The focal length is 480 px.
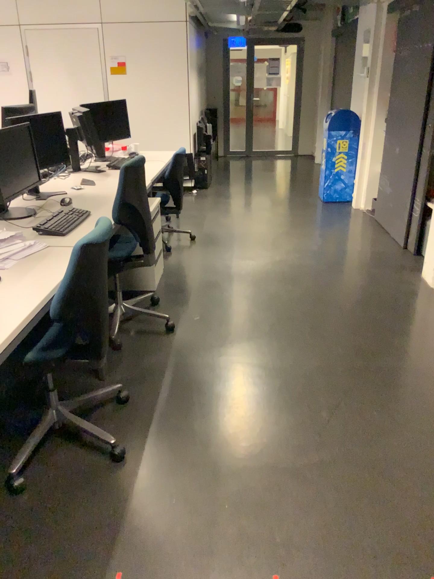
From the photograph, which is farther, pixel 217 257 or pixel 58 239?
pixel 217 257

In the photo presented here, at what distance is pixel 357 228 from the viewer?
498 cm

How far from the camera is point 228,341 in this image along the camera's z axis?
2.88m

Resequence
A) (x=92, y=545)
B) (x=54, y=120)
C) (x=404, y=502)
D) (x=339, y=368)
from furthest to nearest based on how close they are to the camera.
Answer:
(x=54, y=120) > (x=339, y=368) > (x=404, y=502) > (x=92, y=545)

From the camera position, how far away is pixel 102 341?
1952mm

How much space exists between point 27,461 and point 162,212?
2.88 metres

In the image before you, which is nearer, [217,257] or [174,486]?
[174,486]

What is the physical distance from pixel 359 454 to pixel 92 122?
344cm

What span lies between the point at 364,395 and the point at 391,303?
1181 mm

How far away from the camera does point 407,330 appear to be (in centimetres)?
299

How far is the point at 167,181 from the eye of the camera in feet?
14.8

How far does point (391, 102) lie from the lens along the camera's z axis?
14.8 ft

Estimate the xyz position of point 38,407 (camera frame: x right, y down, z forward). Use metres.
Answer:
(-0.83, 0.58, 2.24)

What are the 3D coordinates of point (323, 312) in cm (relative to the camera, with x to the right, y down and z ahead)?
(72, 19, 322)

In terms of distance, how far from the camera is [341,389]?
95.6 inches

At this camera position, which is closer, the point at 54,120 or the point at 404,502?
the point at 404,502

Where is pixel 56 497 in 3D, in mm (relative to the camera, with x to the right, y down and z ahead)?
(-605, 812, 1818)

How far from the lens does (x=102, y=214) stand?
113 inches

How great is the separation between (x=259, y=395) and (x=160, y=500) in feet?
2.54

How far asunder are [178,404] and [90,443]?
1.55 ft

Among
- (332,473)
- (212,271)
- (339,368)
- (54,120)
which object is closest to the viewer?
(332,473)

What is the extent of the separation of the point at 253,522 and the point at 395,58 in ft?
13.8

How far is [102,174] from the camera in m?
3.80
